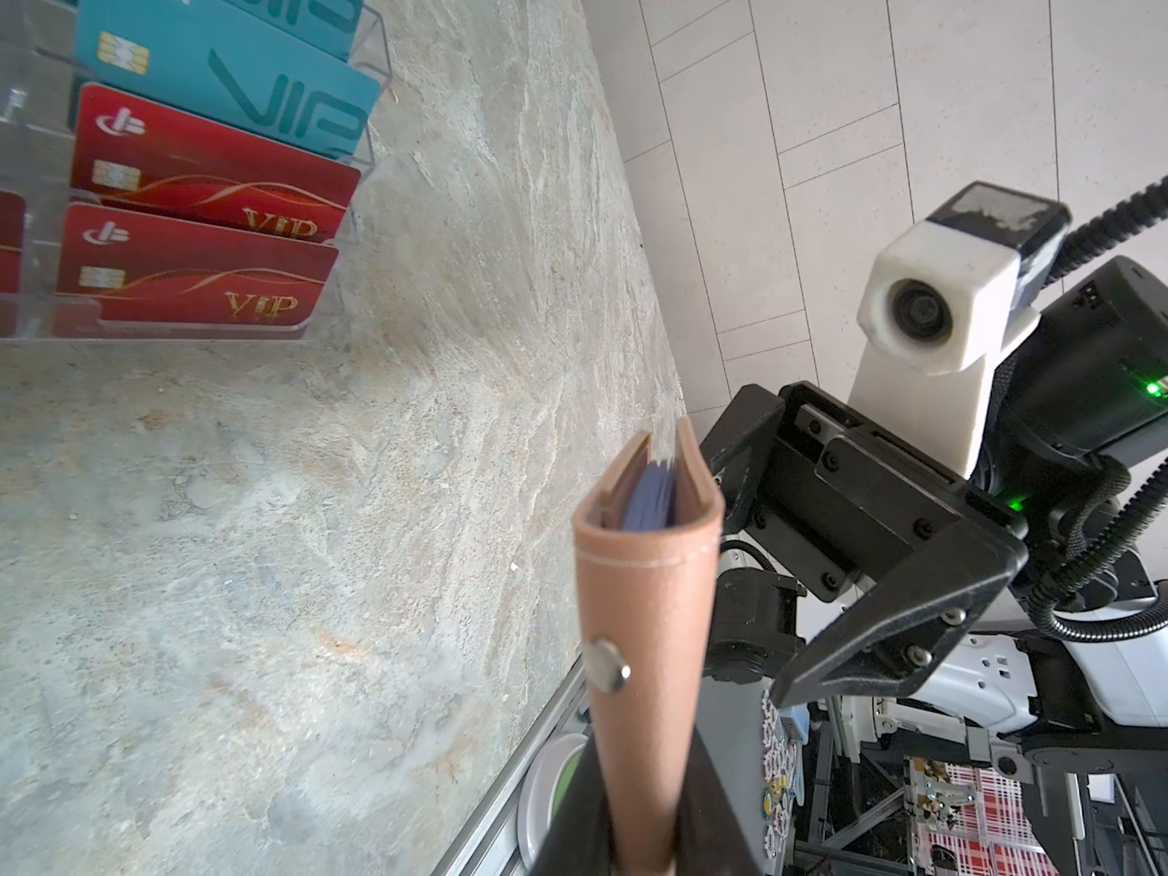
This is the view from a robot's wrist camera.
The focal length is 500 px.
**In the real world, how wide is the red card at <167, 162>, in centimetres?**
3.7 centimetres

